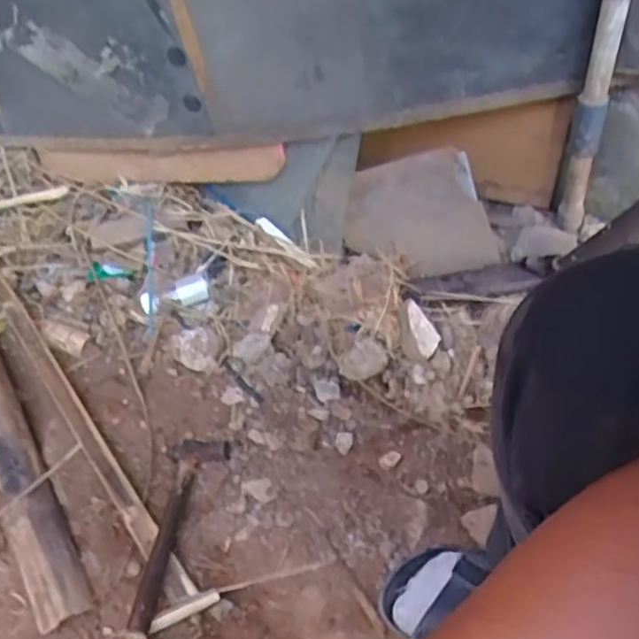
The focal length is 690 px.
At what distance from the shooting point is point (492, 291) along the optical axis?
89.8 centimetres

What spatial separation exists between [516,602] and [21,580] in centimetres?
65.6

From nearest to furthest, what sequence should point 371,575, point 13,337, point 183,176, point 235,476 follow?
point 371,575 < point 235,476 < point 13,337 < point 183,176

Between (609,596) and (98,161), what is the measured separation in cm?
102.3

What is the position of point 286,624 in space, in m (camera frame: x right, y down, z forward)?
(-0.034, 0.315, 0.715)

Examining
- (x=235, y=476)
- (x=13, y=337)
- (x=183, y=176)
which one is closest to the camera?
(x=235, y=476)

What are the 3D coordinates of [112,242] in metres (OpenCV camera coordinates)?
(-0.304, -0.114, 1.015)

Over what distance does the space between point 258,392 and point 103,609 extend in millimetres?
300

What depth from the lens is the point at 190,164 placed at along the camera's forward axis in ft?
3.34

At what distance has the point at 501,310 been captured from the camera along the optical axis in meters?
0.87

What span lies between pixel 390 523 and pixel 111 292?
0.51 metres

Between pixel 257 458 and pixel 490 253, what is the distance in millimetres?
425

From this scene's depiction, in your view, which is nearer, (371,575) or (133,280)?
(371,575)

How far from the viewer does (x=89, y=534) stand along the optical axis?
0.79 metres

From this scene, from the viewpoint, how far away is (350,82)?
2.762 ft

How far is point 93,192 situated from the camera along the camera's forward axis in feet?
3.53

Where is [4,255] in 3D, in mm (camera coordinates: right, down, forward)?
(-466, -95, 1023)

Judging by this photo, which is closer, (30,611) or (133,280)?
(30,611)

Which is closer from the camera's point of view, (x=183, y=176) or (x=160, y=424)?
(x=160, y=424)

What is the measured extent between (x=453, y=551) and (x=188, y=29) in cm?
69.0

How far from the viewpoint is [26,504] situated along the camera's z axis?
77.8 cm

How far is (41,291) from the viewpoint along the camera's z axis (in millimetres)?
1004

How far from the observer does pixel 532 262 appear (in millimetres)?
901
